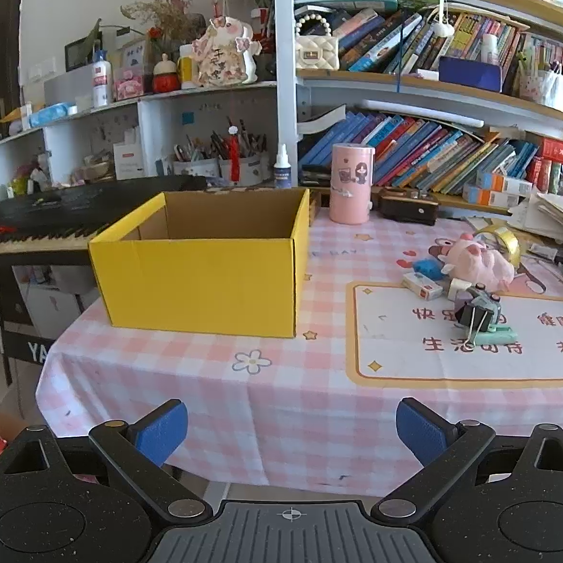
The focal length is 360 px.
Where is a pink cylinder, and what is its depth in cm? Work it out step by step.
Location: (349, 202)
Opposite edges: (330, 182), (371, 185)
Size in pixels = √((371 - 330)² + (185 - 182)²) = 41 px
Actual size ≈ 8.2 cm
Distance = focal length × actual size / size in pixels = 360 × 8.2 / 41 = 72.0 cm
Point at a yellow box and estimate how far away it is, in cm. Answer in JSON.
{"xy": [207, 263], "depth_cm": 35.4}
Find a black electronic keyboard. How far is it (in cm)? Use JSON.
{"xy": [44, 228], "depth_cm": 74.0}
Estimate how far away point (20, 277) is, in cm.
119.4
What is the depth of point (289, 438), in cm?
37.5
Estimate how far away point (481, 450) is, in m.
0.076
